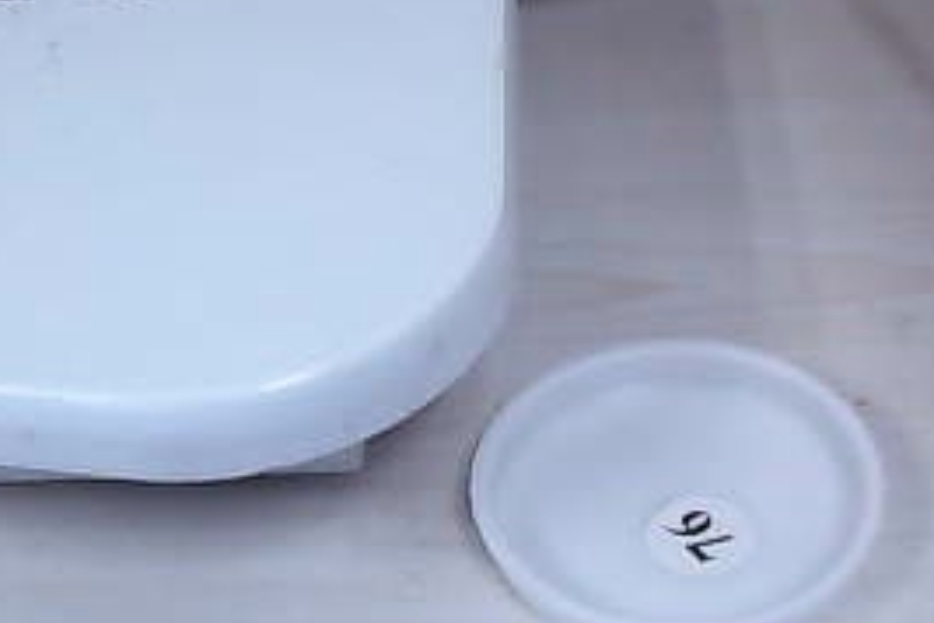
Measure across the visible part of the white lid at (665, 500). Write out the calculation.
Actual size ≈ 7.0 cm
Endpoints: (467, 500), (886, 500)
Apparent size = 886 − 467 = 419 px
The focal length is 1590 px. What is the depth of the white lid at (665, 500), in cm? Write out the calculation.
Distance = focal length × actual size ÷ apparent size = 1590 × 7.0 ÷ 419 = 26.6 cm
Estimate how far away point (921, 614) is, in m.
0.25
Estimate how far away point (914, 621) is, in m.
0.25
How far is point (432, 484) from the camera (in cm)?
28.9
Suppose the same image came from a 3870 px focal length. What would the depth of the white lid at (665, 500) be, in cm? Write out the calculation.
Distance = focal length × actual size ÷ apparent size = 3870 × 7.0 ÷ 419 = 64.7 cm
